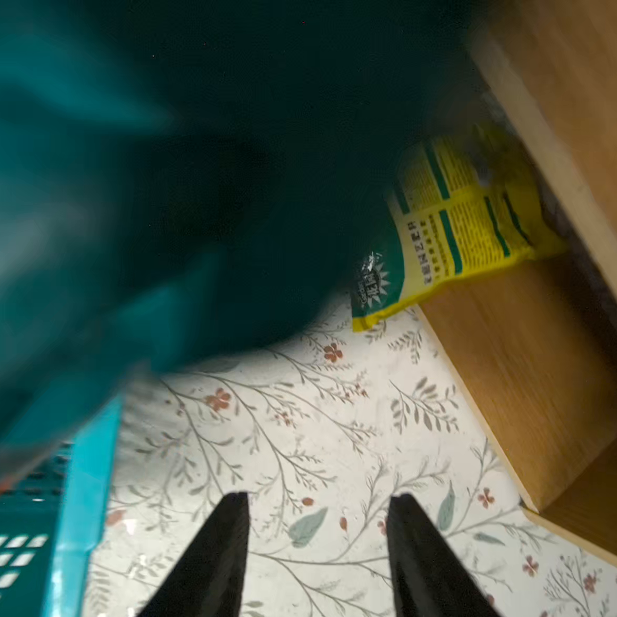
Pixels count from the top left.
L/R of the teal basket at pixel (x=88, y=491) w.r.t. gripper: left
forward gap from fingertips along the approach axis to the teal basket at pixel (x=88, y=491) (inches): 1.4
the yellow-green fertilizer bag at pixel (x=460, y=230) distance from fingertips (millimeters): 216
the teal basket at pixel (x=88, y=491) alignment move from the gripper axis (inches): left 3.8, down 1.5
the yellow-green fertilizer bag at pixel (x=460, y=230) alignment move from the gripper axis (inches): right 3.8, up 0.9
